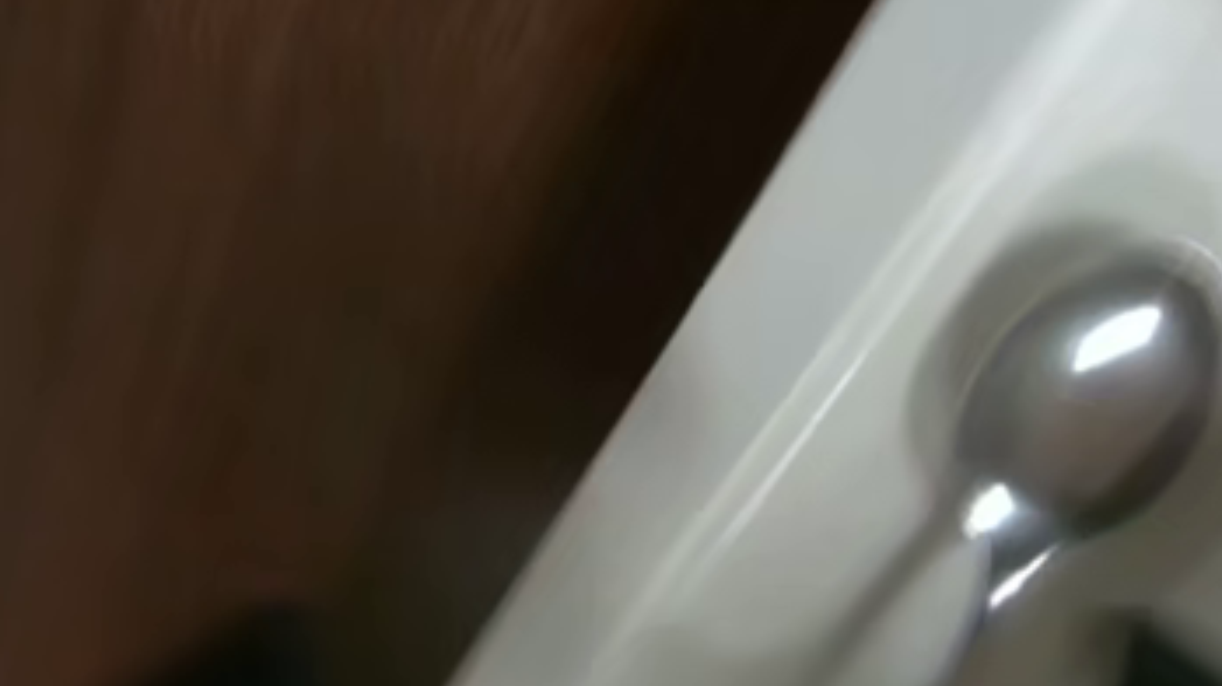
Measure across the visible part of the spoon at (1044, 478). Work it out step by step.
Real size ≈ 3.6 cm
Opposite edges: (963, 402), (1101, 531)
Size in pixels = √((1101 − 963)² + (531 − 402)²) = 189 px
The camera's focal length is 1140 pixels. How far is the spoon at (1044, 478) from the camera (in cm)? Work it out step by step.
Depth = focal length × real size ÷ size in pixels = 1140 × 3.6 ÷ 189 = 21.7 cm
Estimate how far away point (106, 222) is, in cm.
25.6
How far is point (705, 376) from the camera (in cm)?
16.8
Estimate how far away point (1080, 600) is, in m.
0.218
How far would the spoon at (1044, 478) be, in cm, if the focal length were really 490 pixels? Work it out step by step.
Depth = focal length × real size ÷ size in pixels = 490 × 3.6 ÷ 189 = 9.3 cm
